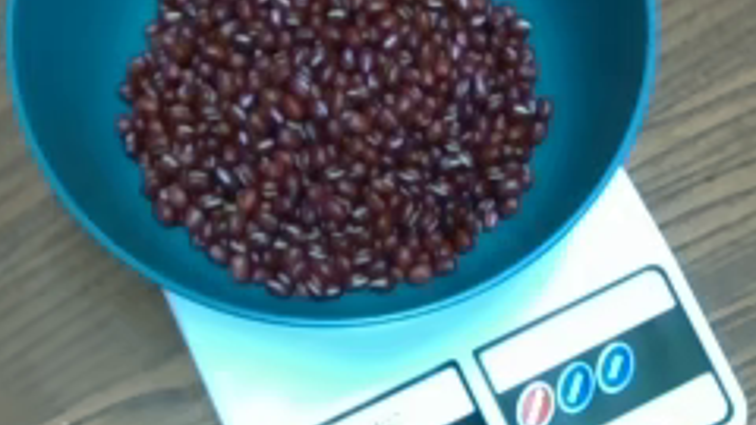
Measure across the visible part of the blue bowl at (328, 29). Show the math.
Physical size ≈ 16.8 cm
Opposite edges: (7, 29), (653, 29)
Apparent size = 653 - 7 = 646 px
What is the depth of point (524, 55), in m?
0.321
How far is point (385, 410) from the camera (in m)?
0.320
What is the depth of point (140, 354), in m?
0.344
